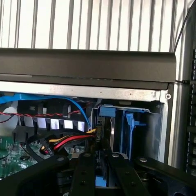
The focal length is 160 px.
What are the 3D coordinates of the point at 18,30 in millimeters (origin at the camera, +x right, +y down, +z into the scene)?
(-179, -151, 346)

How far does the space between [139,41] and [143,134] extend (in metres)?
0.205

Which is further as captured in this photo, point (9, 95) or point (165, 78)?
point (9, 95)

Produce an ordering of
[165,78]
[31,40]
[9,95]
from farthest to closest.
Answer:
[31,40] → [9,95] → [165,78]

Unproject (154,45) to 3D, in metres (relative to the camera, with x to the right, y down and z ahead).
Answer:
(0.113, -0.106, 0.331)

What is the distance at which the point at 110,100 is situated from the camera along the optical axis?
0.174m

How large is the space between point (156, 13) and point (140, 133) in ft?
0.839

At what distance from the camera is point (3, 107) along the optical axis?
21.1 cm

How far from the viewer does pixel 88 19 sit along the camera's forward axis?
1.115 ft

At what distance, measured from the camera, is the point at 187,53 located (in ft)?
1.040

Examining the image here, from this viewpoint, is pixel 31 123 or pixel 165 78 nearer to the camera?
pixel 165 78

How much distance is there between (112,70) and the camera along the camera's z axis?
0.504ft

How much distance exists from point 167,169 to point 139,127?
0.114 m

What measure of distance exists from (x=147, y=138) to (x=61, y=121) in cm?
11.8

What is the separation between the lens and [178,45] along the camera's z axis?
32.5cm

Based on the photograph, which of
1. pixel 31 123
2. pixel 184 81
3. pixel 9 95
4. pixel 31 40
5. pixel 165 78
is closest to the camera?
pixel 165 78

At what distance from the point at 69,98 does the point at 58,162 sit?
11.9 centimetres

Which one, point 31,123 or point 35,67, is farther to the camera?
point 31,123

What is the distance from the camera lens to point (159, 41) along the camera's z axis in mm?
331

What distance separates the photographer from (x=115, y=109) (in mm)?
171

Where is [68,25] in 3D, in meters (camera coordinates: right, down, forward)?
(-0.064, -0.156, 0.342)

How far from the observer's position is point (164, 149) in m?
0.155

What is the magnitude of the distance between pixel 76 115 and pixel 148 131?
9.6cm
